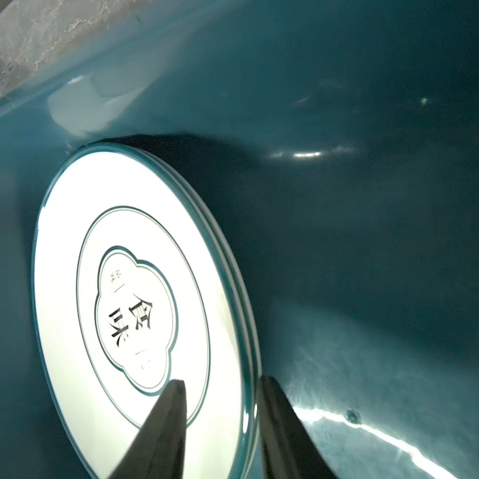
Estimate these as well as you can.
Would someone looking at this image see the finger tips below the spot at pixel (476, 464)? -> No
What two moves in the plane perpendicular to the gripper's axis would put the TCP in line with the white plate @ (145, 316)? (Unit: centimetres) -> Left by 4.3 cm and down by 2.4 cm
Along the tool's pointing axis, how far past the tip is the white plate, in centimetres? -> 6.2 cm
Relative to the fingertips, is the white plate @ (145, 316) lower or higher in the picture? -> Higher
